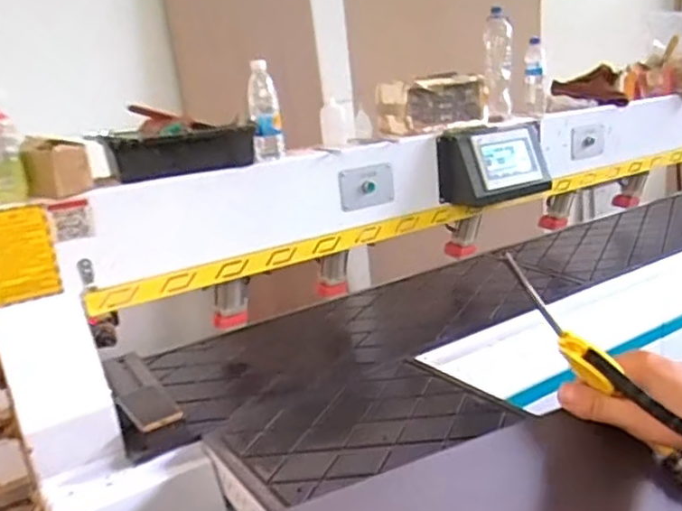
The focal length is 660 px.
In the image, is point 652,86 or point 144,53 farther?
point 144,53

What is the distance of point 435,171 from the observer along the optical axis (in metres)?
1.648

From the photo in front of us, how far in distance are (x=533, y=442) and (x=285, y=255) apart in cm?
111.1

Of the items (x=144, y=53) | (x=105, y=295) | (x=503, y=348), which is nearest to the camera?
(x=105, y=295)

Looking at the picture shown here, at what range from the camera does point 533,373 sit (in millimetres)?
1618

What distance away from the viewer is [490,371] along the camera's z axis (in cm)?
159.9

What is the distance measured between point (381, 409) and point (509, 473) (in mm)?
849

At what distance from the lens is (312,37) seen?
2521 mm

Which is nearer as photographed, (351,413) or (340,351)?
(351,413)

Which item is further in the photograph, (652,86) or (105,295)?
(652,86)

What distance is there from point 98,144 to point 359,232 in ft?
2.011

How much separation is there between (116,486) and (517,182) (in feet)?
3.739

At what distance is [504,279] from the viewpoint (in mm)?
1910

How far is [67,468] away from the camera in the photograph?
4.174ft

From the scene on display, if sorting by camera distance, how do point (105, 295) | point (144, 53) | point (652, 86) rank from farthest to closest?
point (144, 53) > point (652, 86) > point (105, 295)

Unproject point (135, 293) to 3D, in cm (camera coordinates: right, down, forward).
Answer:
(-41.3, 7.8, 138.7)

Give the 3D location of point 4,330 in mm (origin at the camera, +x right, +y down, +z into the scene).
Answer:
(-593, 134, 1241)

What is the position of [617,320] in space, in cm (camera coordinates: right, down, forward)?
(79.9, 19.0, 183.6)

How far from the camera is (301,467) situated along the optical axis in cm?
114.1

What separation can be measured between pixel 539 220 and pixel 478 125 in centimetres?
58.6

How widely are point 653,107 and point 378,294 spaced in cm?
111.8

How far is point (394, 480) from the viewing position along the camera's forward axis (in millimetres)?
426

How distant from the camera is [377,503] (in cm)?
41.5
